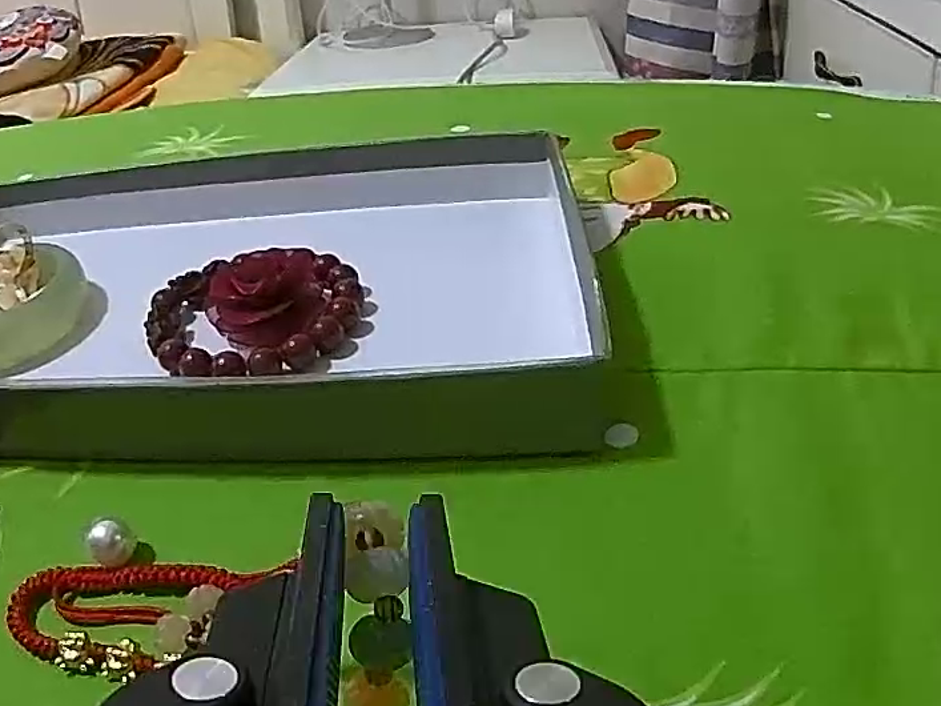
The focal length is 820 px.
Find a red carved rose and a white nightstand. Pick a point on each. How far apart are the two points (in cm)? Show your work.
Red carved rose: at (261, 299), depth ≈ 27.6 cm
White nightstand: at (557, 52), depth ≈ 116.7 cm
Gap across the image ≈ 50.2 cm
Depth gap = 116.7 - 27.6 = 89.1 cm
Distance = √(gap across the image² + depth gap²) = √(50.2² + 89.1²) = 102.3 cm
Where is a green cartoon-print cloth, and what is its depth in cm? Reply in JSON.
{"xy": [868, 454], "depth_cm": 20.2}
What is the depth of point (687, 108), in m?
0.448
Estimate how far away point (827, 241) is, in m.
0.303
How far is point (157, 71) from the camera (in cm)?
130.7
